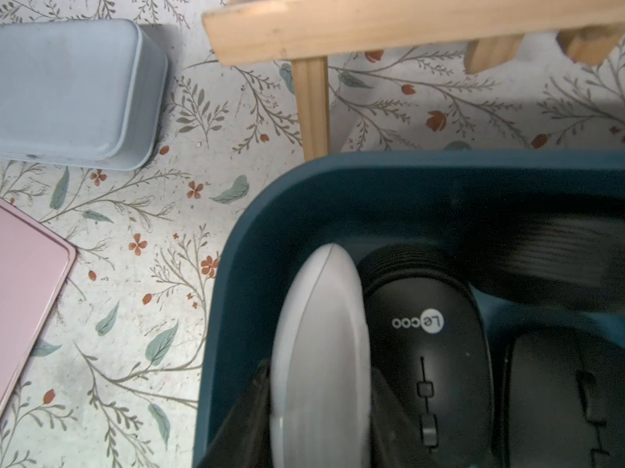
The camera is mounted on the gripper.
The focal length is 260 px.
the case @ <38, 89> z-depth:
17.5 cm
pixel <401, 91> depth from viewpoint:
15.6 cm
real distance the case @ <38, 89> to the easel @ <311, 97>:
19.3 cm
the storage box @ <246, 227> depth:
9.6 cm
